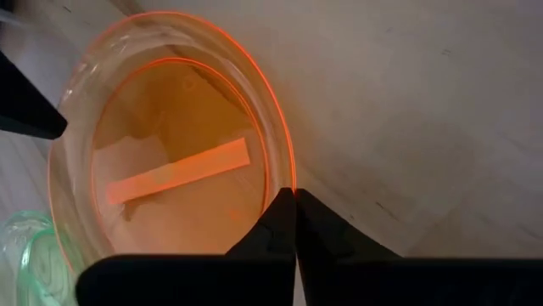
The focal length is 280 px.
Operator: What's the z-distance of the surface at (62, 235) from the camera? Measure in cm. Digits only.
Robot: 20.2
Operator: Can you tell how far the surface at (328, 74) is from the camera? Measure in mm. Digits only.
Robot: 110
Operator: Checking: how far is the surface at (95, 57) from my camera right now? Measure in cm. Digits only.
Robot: 17.8
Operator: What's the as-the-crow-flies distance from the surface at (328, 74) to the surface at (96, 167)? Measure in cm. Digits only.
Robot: 16.5
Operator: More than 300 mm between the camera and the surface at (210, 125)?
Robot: nope
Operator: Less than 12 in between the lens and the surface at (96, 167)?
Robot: yep
